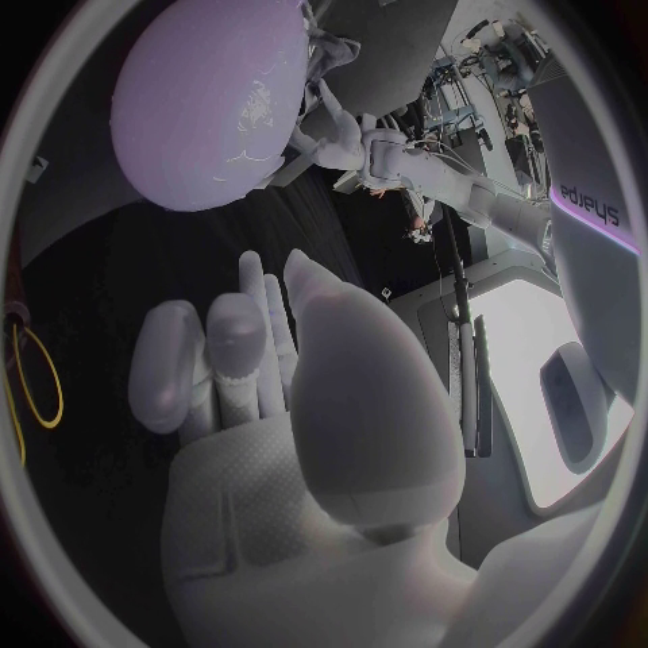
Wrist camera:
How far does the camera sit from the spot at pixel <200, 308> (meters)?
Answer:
0.597
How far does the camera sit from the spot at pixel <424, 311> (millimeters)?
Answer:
2318
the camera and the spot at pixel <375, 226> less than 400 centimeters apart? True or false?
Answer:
true
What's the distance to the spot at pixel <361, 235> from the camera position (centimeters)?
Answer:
278.6
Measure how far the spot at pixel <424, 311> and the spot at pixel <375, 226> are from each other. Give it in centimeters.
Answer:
127.9
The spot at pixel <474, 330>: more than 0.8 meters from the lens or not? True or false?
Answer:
false
